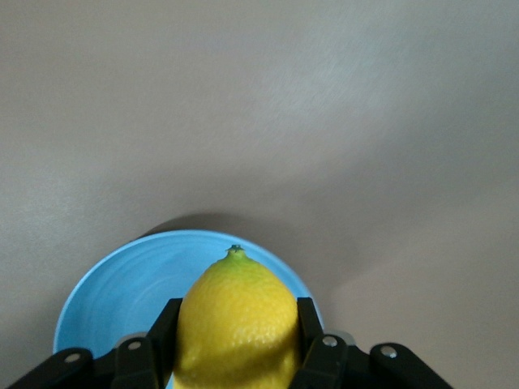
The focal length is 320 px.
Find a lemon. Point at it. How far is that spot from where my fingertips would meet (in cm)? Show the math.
Where the fingertips would meet: at (240, 310), depth ~ 16.4 cm
Lemon: at (237, 330), depth ~ 12.2 cm
Forward = object depth - fingertip depth = 12.2 - 16.4 = -4.2 cm
Right of the fingertips ~ 0.1 cm
Down from the fingertips ~ -0.7 cm
Distance = sqrt(forward**2 + right**2 + down**2) = sqrt((-4.2)**2 + 0.1**2 + (-0.7)**2) = 4.3 cm
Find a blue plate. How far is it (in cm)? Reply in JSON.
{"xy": [119, 297], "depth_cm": 23.7}
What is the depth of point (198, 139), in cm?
23.4
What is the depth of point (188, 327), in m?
0.129
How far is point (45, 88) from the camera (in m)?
0.223
